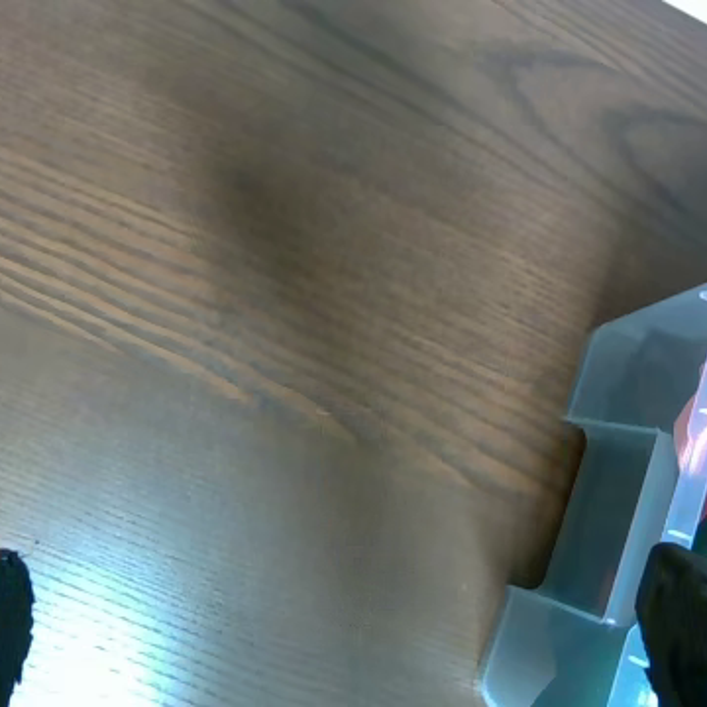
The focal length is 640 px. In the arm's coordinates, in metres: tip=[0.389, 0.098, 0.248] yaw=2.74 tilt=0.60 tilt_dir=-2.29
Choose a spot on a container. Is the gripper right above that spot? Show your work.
Container: at (566, 658)
Going straight down, the gripper lands at: (216, 469)
Gap right in the picture ≈ 0.163 m
Gap up in the picture ≈ -0.086 m
Picture right, in the arm's axes = (cos(yaw), sin(yaw)) = (cos(2.74), sin(2.74)) = (-0.920, 0.391)
Picture up, in the arm's axes = (-sin(yaw), cos(yaw)) = (-0.391, -0.920)
Move = gap right × picture right + gap up × picture up = 0.163 × (-0.920, 0.391) + (-0.086) × (-0.391, -0.920) = (-0.116, 0.143) m
Target = tip + move = (0.389, 0.098) + (-0.116, 0.143) = (0.273, 0.241) m
Length of the move = √((-0.116)² + 0.143²) = 0.184 m
Lined up (within 0.02 m)? 0.184 ≥ 0.02, so no
